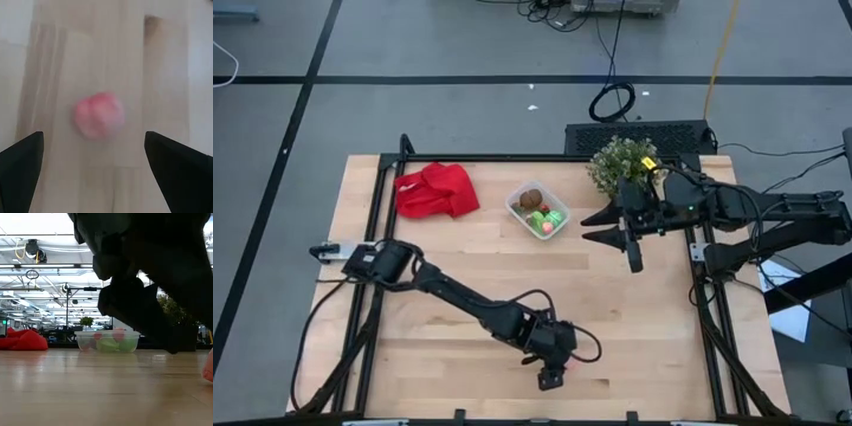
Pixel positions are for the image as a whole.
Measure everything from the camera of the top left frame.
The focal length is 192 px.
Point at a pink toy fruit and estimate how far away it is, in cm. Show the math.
Position in the image: (98, 115)
Edges: (77, 125), (122, 107)
Span in the image = √((122 - 77)² + (125 - 107)²) = 48 px
Actual span ≈ 3.3 cm
Distance from the camera = focal length × actual span / span in the image = 192 × 3.3 / 48 = 13.2 cm
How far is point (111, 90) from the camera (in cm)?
15.3
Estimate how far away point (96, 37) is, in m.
0.16
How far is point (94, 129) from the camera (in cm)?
13.0
